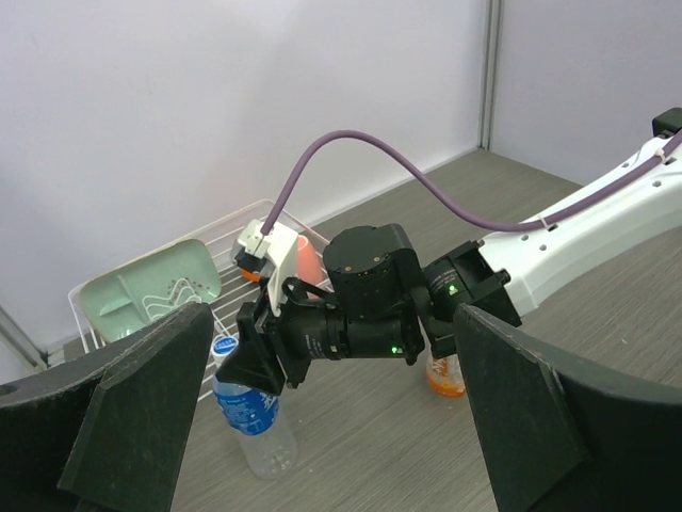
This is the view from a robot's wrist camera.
> Let me check the distance from point (200, 361) to point (455, 390). Report lengths in cm. Answer in JSON.
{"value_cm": 50.2}
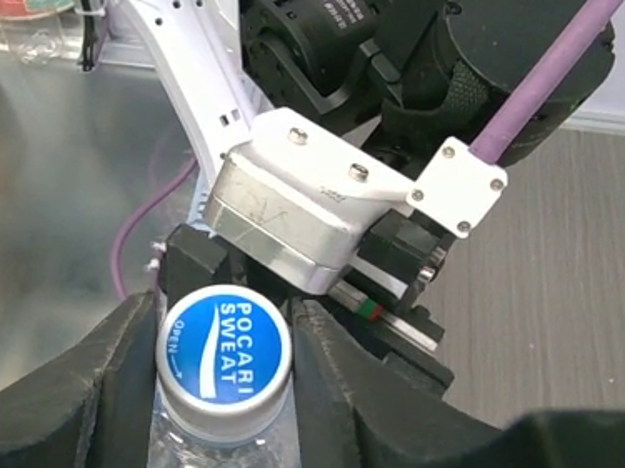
> Let me check the distance from point (294, 92) to point (185, 74). Report lengths in cm. Answer in JSON.
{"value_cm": 20.5}
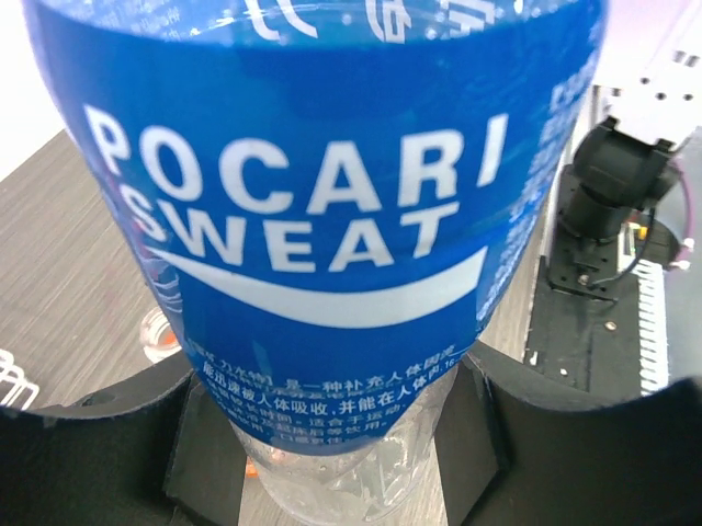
> Let me check the distance from point (222, 332) to point (383, 305). Report lengths in cm. Answer in JSON.
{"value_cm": 2.4}
